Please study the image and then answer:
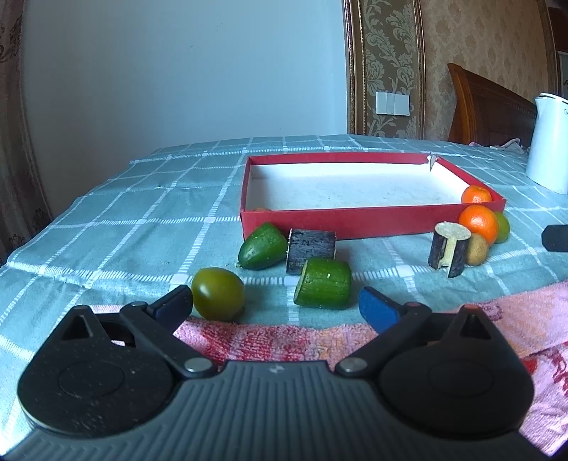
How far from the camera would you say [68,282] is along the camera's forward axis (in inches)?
7.40

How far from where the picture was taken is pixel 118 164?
81.6 centimetres

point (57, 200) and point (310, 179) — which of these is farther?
point (57, 200)

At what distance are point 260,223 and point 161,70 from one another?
81.5cm

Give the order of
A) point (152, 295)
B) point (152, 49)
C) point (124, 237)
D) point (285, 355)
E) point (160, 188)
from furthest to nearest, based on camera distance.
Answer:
point (152, 49) → point (160, 188) → point (124, 237) → point (152, 295) → point (285, 355)

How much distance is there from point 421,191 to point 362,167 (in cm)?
10.0

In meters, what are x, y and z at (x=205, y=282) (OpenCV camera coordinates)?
(-0.042, 0.034, 0.149)

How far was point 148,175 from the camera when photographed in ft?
1.51

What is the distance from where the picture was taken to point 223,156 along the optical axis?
547mm

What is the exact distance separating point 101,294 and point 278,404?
19.7 cm

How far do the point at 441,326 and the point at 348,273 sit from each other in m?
0.08

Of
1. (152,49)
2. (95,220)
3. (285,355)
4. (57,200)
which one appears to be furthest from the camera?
(57,200)

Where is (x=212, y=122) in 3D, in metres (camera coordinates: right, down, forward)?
(-0.220, -0.354, 0.845)

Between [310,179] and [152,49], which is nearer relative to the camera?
[310,179]

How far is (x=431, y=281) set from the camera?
17.8cm

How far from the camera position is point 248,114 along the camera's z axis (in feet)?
2.83

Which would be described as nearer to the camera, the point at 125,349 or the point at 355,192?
the point at 125,349

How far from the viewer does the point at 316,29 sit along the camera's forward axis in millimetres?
755

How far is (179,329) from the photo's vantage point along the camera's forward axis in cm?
13.3

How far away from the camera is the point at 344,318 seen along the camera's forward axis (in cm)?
15.6

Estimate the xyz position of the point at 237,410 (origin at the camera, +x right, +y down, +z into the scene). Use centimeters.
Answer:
(-0.8, 3.9, 4.5)

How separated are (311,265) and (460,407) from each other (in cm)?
12.8

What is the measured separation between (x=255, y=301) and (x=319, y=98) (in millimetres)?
894
